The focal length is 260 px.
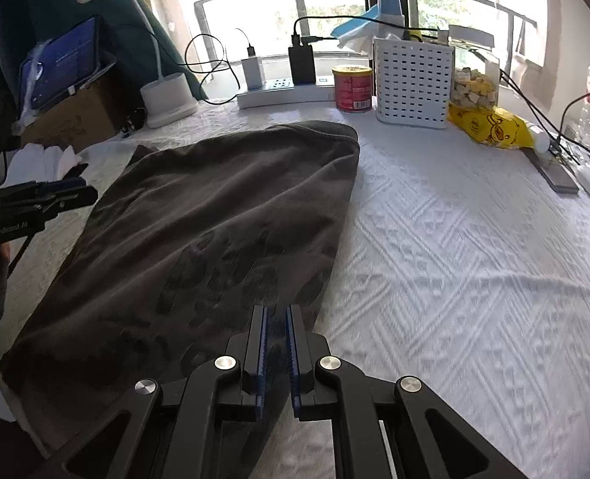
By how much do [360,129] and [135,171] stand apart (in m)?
0.27

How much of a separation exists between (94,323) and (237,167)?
0.595ft

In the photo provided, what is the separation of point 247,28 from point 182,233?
6.520 ft

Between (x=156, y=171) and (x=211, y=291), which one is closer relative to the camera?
(x=211, y=291)

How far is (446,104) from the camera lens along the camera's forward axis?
25.6 cm

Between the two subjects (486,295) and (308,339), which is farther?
(486,295)

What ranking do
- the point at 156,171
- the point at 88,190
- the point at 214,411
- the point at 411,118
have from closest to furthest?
1. the point at 214,411
2. the point at 88,190
3. the point at 156,171
4. the point at 411,118

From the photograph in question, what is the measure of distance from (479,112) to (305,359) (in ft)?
1.11

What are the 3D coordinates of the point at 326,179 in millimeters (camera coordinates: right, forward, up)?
(25, 202, 48)

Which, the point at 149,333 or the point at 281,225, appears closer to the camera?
the point at 149,333

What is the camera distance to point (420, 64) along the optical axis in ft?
0.75

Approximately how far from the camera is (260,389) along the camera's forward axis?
66mm

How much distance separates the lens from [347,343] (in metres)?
0.14

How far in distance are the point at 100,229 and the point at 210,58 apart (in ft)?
6.66

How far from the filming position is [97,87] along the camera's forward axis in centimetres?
32.7

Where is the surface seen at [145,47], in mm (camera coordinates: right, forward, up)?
(-265, 324, 359)

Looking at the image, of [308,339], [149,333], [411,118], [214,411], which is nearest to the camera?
[214,411]

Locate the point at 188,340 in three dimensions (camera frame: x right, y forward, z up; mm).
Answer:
(-62, 137, -60)

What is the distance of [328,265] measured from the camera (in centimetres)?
15.9

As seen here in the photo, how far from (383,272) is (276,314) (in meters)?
0.07

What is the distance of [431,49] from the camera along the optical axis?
207 mm

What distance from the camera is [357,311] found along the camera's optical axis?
5.89 inches

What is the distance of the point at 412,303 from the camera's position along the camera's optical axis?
0.15 metres
